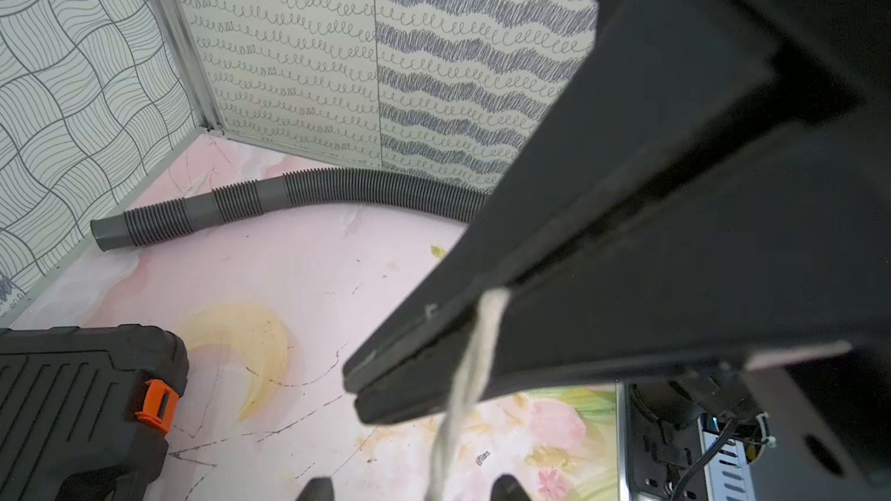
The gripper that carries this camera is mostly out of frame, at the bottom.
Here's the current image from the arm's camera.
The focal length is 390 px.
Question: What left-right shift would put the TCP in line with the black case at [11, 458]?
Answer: left: 13 inches

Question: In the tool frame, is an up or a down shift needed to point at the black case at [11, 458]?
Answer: down

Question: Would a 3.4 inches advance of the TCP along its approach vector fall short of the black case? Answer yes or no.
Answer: yes

